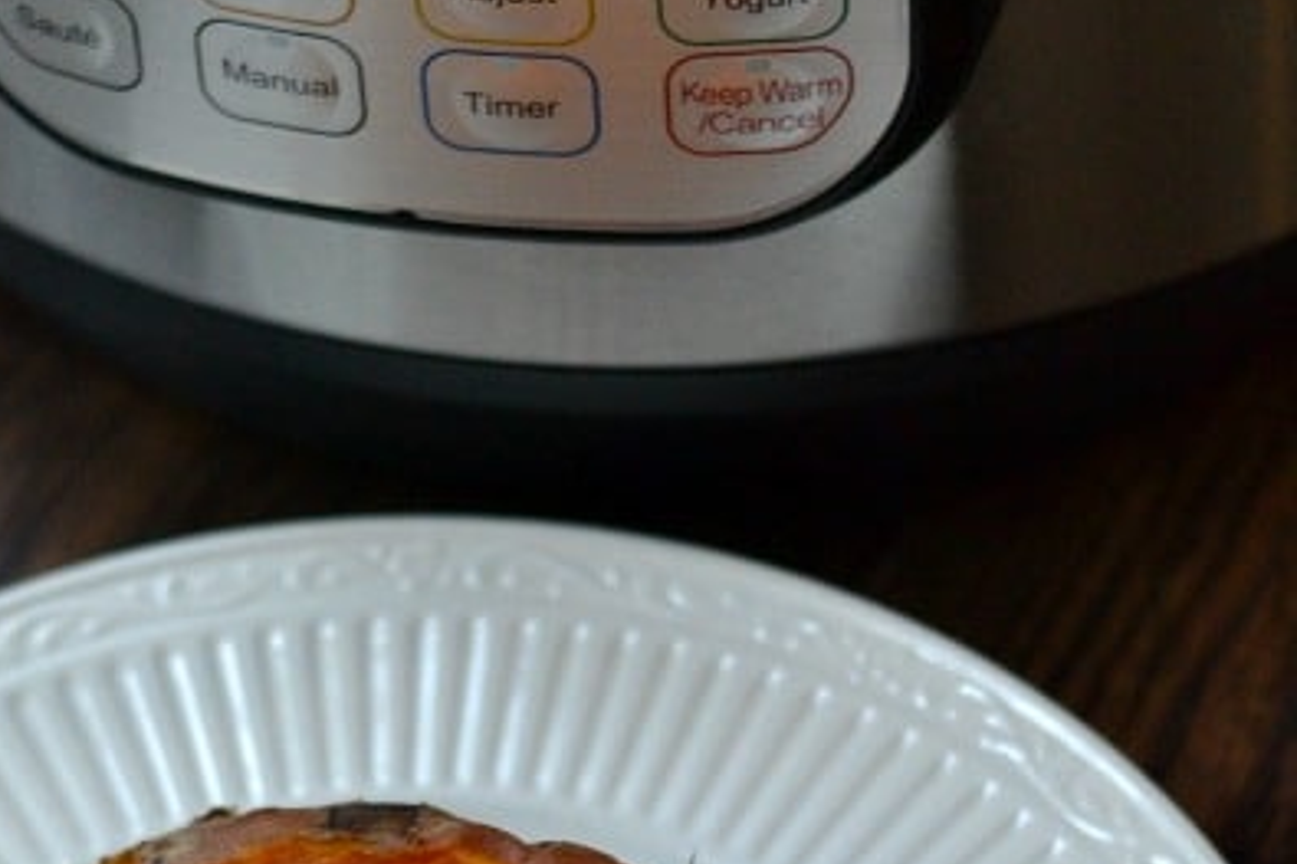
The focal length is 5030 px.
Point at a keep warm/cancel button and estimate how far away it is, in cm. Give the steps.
Location: (756, 100)
Endpoints: (668, 113), (852, 87)
Apparent size = √((852 − 668)² + (113 − 87)²) = 186 px
Real size ≈ 2.3 cm
Depth = focal length × real size / apparent size = 5030 × 2.3 / 186 = 62.2 cm
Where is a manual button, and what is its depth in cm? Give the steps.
Location: (280, 77)
Endpoints: (198, 50), (366, 106)
Apparent size = √((366 − 198)² + (106 − 50)²) = 177 px
Real size ≈ 2.2 cm
Depth = focal length × real size / apparent size = 5030 × 2.2 / 177 = 62.5 cm
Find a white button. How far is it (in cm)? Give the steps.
Location: (510, 103)
Endpoints: (421, 90), (595, 113)
Apparent size = √((595 − 421)² + (113 − 90)²) = 176 px
Real size ≈ 2.2 cm
Depth = focal length × real size / apparent size = 5030 × 2.2 / 176 = 62.9 cm
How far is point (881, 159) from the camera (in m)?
0.630
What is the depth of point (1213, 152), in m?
0.639
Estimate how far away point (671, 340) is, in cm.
65.2
